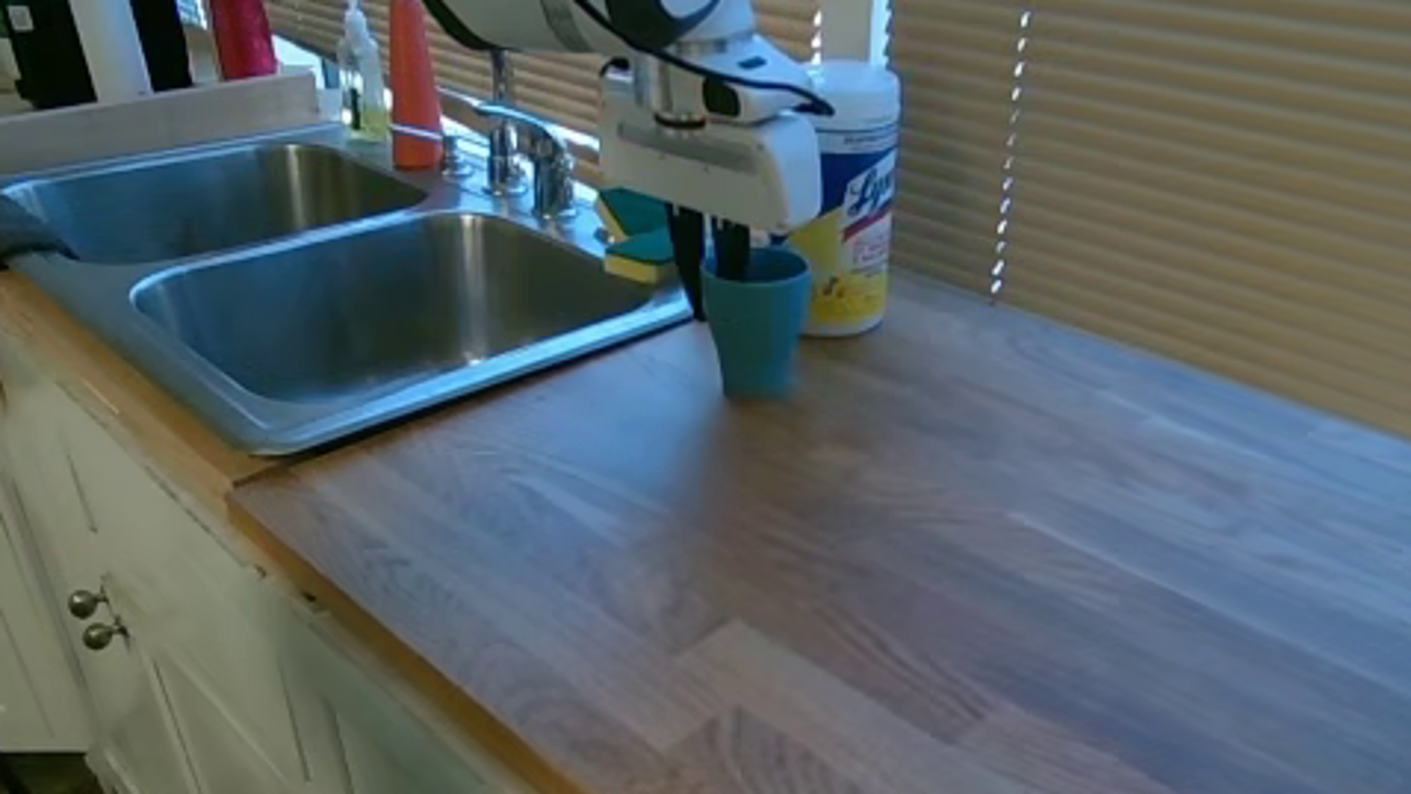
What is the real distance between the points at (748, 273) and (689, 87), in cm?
15.3
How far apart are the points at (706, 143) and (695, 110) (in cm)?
3.8
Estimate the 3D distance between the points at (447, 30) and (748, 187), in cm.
21.4
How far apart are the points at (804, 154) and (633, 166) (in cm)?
16.1
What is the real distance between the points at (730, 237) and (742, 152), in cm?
7.2
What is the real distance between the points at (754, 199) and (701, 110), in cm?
6.8
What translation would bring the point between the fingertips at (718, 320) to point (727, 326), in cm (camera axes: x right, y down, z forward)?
0.7, 0.8, -2.2
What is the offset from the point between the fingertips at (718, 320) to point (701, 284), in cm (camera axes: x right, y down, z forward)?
-1.4, -2.6, -0.8
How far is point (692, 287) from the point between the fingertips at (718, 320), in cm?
3.3
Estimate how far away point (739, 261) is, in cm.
84.9
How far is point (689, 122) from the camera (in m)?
0.788
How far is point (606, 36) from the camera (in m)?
0.668
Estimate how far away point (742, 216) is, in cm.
80.4
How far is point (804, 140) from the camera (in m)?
0.761
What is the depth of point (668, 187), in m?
0.846
